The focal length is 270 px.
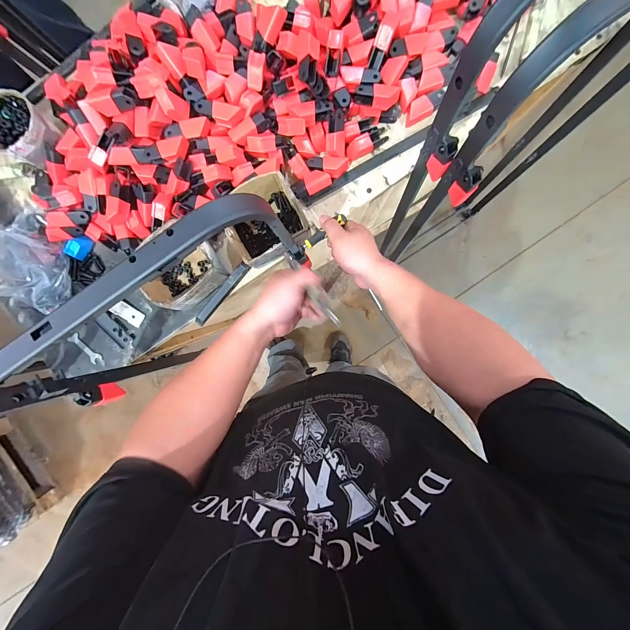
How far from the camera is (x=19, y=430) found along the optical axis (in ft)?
4.865

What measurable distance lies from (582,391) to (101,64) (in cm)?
230.7

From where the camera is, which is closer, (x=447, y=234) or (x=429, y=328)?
(x=429, y=328)

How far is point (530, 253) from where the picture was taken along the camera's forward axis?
1406 millimetres

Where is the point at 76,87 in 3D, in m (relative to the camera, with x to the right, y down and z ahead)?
(-0.494, -0.471, 0.558)

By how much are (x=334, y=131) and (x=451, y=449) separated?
0.583 meters

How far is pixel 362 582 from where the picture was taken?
0.587ft

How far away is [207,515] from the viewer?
221 millimetres

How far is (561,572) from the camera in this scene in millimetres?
145

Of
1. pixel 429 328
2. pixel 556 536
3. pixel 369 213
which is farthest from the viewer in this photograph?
pixel 369 213

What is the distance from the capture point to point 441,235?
1.377 meters

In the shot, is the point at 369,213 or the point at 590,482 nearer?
the point at 590,482

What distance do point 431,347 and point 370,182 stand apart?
414mm

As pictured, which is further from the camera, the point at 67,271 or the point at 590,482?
the point at 67,271

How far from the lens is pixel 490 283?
56.12 inches

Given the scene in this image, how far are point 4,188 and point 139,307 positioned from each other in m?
0.402

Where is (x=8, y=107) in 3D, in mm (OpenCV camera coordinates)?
(-618, -418, 543)

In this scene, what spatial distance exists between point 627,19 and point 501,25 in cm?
61.3

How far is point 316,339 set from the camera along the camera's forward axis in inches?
54.91

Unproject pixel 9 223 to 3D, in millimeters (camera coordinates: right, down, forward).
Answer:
(-689, -206, 607)

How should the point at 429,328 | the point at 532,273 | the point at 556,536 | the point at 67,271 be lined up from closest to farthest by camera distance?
the point at 556,536
the point at 429,328
the point at 67,271
the point at 532,273

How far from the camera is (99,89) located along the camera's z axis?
19.20 inches

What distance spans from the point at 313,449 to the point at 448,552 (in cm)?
14.8
